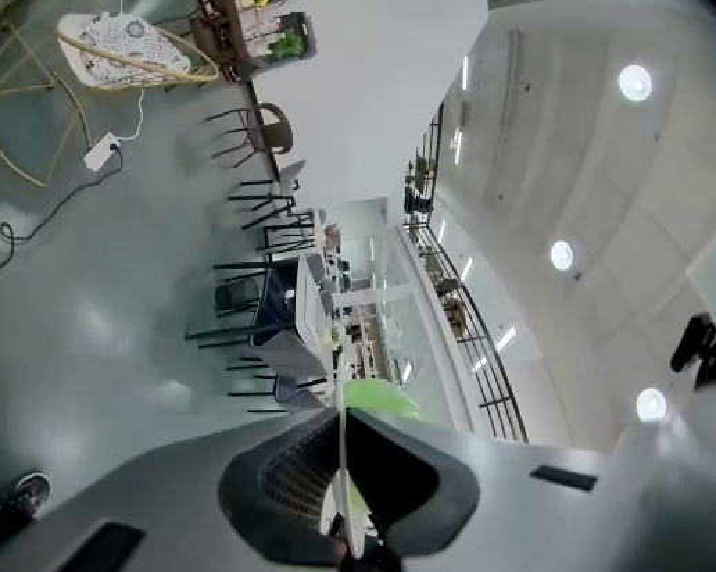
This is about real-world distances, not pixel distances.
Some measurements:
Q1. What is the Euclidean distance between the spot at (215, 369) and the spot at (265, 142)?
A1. about 7.1 ft

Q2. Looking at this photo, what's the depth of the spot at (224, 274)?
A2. about 5.1 ft

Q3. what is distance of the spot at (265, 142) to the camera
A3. about 6.0 ft

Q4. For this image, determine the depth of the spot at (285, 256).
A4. about 11.0 ft

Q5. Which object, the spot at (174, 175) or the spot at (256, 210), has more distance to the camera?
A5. the spot at (256, 210)

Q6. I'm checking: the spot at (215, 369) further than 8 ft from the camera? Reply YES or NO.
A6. NO

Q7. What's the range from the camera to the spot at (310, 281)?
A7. about 4.9 ft

